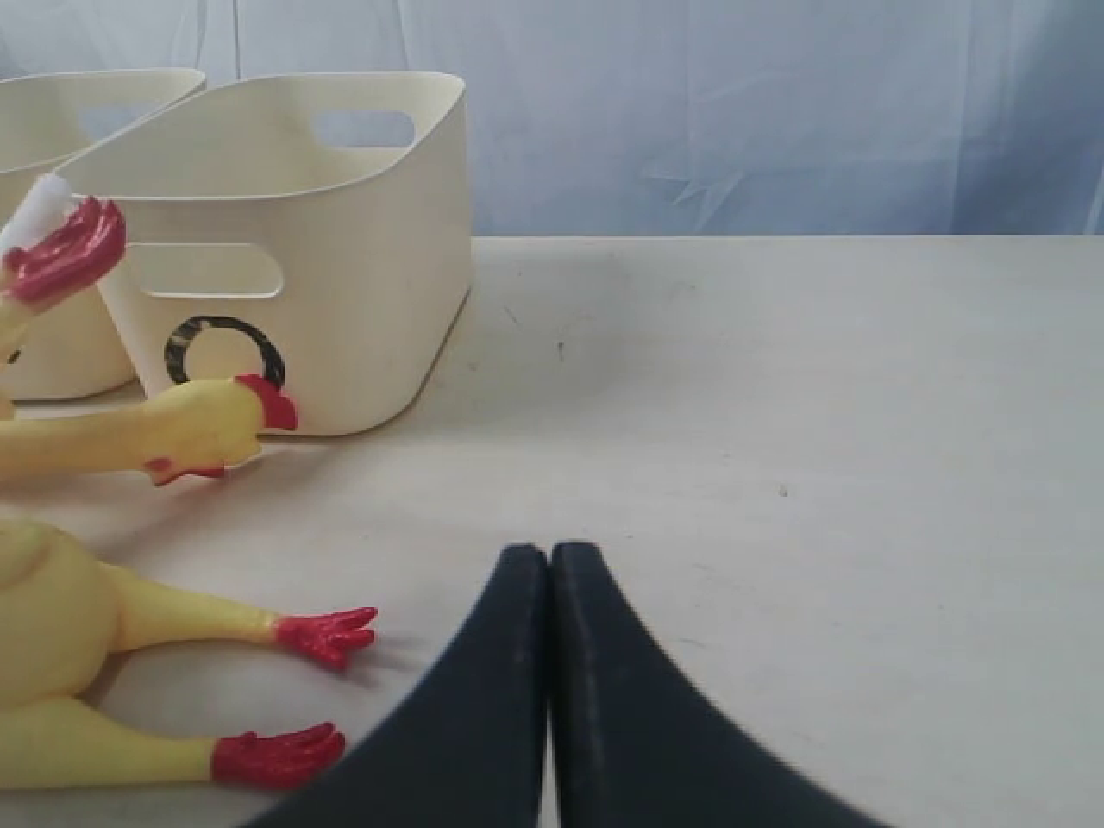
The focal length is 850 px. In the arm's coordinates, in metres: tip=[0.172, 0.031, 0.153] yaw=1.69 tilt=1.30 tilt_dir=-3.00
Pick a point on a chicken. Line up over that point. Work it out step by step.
Chicken: pixel (75, 611)
Going straight down, the gripper lands: below the picture
Error right in the picture: about -0.175 m
Error up in the picture: about 0.122 m
Picture right, in the arm's axes = (cos(yaw), sin(yaw)) = (cos(1.69), sin(1.69)) = (-0.119, 0.993)
Picture up, in the arm's axes = (-sin(yaw), cos(yaw)) = (-0.993, -0.119)
Move = error right * picture right + error up * picture up = -0.175 * (-0.119, 0.993) + 0.122 * (-0.993, -0.119) = (-0.100, -0.188) m
Target = tip + move = (0.172, 0.031) + (-0.100, -0.188) = (0.072, -0.157) m
Length of the move = sqrt((-0.100)^2 + (-0.188)^2) = 0.213 m
Lined up to begin with (within 0.02 m)? 0.213 >= 0.02, so no
